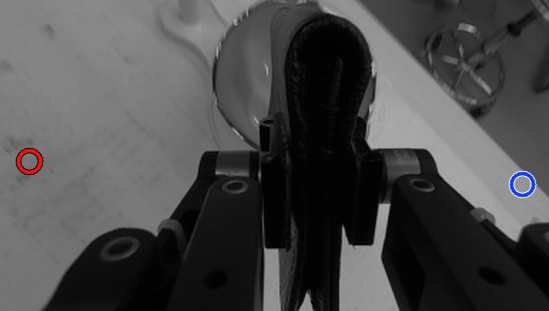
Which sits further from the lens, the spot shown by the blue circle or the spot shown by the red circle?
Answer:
The spot shown by the blue circle.
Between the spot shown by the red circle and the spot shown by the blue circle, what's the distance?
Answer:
53.3 cm.
